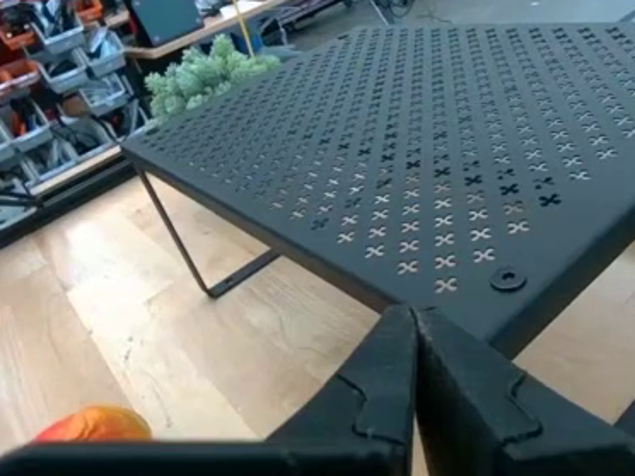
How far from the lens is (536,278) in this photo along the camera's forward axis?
142 mm

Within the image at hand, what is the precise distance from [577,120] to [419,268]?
3.83 inches

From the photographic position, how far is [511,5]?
3.70 meters

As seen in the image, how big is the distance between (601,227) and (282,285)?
297 mm

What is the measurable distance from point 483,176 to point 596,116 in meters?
0.05

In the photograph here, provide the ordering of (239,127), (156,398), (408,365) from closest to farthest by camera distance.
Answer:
(408,365)
(239,127)
(156,398)

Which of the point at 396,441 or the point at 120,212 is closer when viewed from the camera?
the point at 396,441

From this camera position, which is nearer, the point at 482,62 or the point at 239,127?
the point at 482,62

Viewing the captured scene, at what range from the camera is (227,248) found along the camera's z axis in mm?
501

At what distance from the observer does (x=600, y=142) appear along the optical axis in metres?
0.18

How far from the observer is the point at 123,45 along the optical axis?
7.527 feet

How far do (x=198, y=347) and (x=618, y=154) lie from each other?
0.31m

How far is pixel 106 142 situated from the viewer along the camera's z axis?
7.582 feet

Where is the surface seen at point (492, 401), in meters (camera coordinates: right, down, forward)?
(0.021, 0.020, 0.065)

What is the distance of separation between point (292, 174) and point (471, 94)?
9.4 centimetres

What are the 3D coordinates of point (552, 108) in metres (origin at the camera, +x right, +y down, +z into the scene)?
(0.096, -0.053, 0.218)

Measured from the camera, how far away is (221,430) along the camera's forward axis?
32.3 cm

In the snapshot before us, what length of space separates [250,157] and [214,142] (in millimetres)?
48

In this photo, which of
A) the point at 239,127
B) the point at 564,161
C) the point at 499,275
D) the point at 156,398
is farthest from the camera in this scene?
the point at 156,398

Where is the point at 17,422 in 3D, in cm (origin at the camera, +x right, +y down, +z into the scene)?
(-20.6, 12.8, 39.2)

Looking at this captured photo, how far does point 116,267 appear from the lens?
545 mm

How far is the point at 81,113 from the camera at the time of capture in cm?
224.1

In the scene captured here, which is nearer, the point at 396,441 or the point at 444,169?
the point at 396,441
